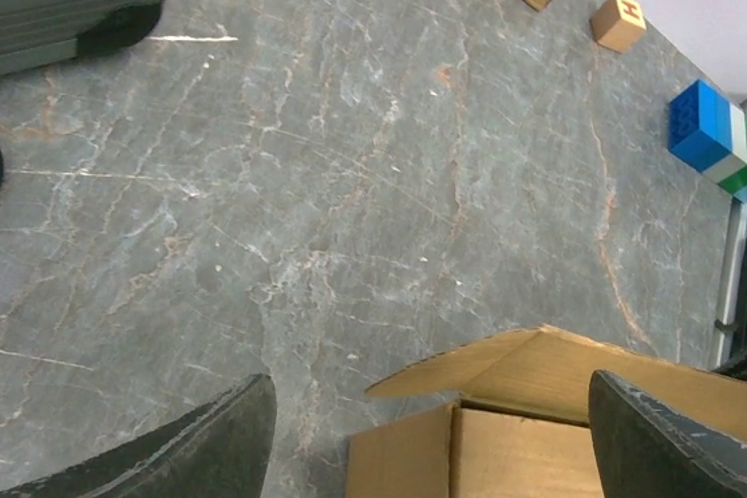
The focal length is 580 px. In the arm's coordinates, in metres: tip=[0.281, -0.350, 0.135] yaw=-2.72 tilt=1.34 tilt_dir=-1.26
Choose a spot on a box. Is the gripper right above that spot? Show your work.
Box: at (473, 486)
Going straight down, the gripper lands at: (306, 467)
Gap right in the picture ≈ 0.029 m
Gap up in the picture ≈ -0.019 m
Picture right, in the arm's axes = (cos(yaw), sin(yaw)) = (cos(-2.72), sin(-2.72)) = (-0.912, -0.409)
Picture up, in the arm's axes = (-sin(yaw), cos(yaw)) = (0.409, -0.912)
Move = gap right · picture right + gap up · picture up = 0.029 · (-0.912, -0.409) + (-0.019) · (0.409, -0.912) = (-0.034, 0.005) m
New position = tip + move = (0.281, -0.350) + (-0.034, 0.005) = (0.247, -0.345) m
Length of the move = √((-0.034)² + 0.005²) = 0.034 m
Lined up (within 0.02 m)? 0.034 ≥ 0.02, so no
